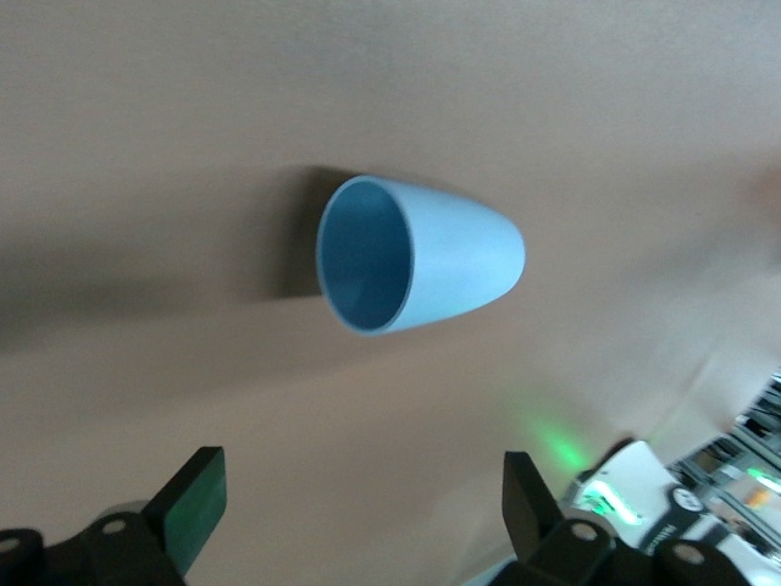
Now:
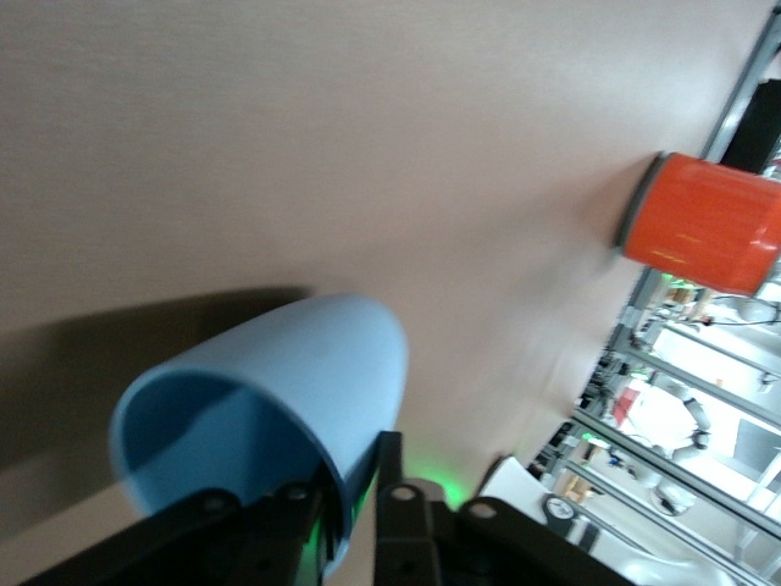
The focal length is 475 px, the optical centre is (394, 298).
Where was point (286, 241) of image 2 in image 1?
[456, 161]
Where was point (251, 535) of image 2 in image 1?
on the gripper
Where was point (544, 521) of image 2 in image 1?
[667, 508]
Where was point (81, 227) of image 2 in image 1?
[343, 128]
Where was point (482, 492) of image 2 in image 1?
[603, 467]
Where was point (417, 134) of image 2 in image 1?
[569, 91]
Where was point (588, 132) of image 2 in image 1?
[766, 103]
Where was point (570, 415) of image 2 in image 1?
[729, 432]
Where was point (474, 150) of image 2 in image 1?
[622, 110]
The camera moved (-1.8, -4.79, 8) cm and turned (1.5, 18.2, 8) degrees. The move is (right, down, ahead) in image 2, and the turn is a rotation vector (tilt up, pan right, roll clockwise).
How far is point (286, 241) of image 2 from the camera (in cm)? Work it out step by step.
Match in image 1: (456, 161)
Lens distortion: small
Without the rotation = (456, 161) rotated by (-1.5, -18.2, -8) degrees = (285, 176)
Disparity in y = 176 − 241 = -65 px
Pixels from centre = 176 − 298 = -122 px
Depth = (focal length × move down − pixels from centre × move ahead) ÷ disparity = (475 × (-4.79) − (-122) × 8) ÷ (-65) = (-2275.25 − (-976)) ÷ (-65) = -1299.25 ÷ (-65) = 20.0 cm
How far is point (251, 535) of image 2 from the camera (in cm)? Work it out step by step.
Match in image 1: it moves with the camera, so can't triangulate
Depth by eye ≈ 10.0 cm
